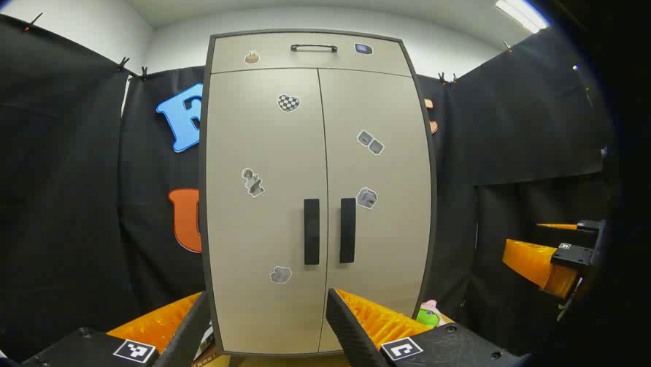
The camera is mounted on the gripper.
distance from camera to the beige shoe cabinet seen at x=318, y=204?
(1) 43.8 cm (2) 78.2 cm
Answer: (1) 43.8 cm
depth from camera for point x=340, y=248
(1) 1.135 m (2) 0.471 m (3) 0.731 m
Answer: (2) 0.471 m
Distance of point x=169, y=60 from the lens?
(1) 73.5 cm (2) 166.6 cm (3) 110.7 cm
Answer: (3) 110.7 cm
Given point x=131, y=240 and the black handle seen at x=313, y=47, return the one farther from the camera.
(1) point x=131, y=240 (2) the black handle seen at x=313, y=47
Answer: (1) point x=131, y=240
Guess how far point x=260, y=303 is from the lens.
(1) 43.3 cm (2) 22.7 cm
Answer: (1) 43.3 cm
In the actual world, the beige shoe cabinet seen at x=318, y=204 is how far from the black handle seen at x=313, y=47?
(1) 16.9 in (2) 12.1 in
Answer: (1) 16.9 in
